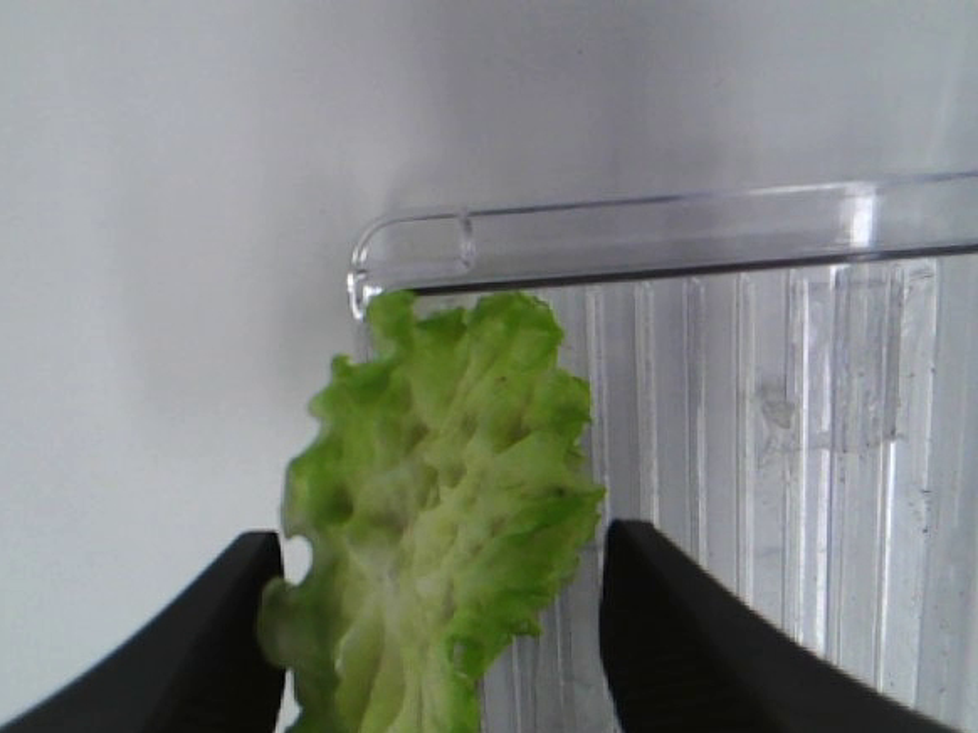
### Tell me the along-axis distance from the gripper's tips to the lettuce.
3.4 centimeters.

